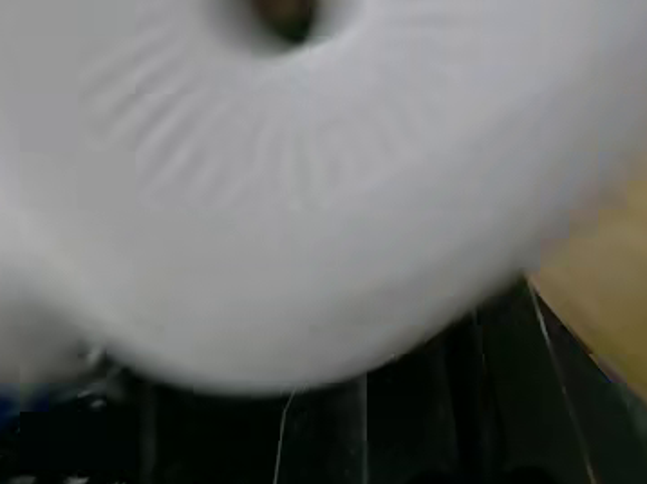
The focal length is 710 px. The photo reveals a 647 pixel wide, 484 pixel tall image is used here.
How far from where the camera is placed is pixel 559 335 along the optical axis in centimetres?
6.9

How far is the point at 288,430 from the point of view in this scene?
0.216 ft

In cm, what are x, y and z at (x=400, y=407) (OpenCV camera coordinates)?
(0.7, 1.4, 6.4)

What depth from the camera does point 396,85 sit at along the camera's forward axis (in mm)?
61

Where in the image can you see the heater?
[277,55]

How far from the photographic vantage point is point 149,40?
67 mm

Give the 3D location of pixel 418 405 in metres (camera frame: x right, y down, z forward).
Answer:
(0.008, 0.014, 0.063)

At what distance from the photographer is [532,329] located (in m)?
0.07

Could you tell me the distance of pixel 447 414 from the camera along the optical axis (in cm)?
6.3

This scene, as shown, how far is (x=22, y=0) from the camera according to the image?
0.07m

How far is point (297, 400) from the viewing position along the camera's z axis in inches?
2.76

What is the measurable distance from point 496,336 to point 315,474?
2.1cm
